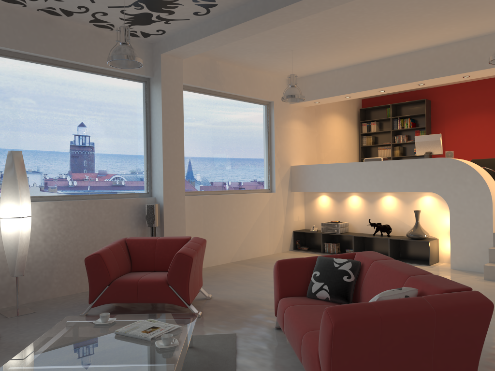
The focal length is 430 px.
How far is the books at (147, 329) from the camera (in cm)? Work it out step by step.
Opposite edges: (114, 332), (181, 326)
Real size ≈ 49.1 cm
Size in the image = √((181 − 114)² + (332 − 326)²) = 67 px
Depth = focal length × real size / size in the image = 430 × 49.1 / 67 = 315.1 cm
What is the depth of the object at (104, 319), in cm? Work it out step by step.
Opposite edges: (93, 321), (116, 319)
Real size ≈ 17.6 cm
Size in the image = √((116 − 93)² + (321 − 319)²) = 23 px
Depth = focal length × real size / size in the image = 430 × 17.6 / 23 = 329.0 cm
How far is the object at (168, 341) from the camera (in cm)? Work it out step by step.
Opposite edges: (155, 345), (178, 342)
Real size ≈ 15.9 cm
Size in the image = √((178 − 155)² + (345 − 342)²) = 23 px
Depth = focal length × real size / size in the image = 430 × 15.9 / 23 = 297.3 cm
